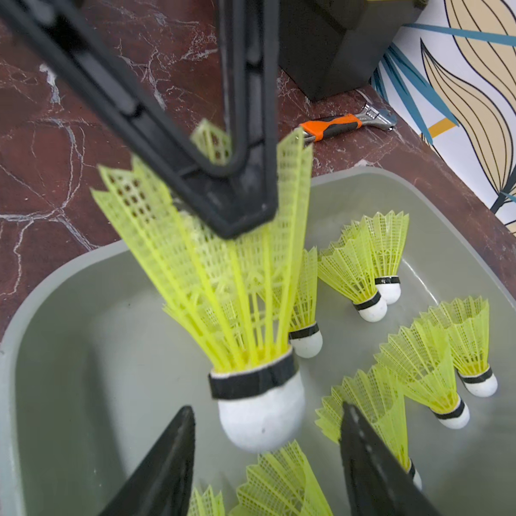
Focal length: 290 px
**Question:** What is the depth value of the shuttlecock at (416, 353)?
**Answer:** 26.3 cm

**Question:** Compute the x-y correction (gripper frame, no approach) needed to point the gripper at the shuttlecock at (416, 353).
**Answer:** 13.3 cm to the right, 10.4 cm down

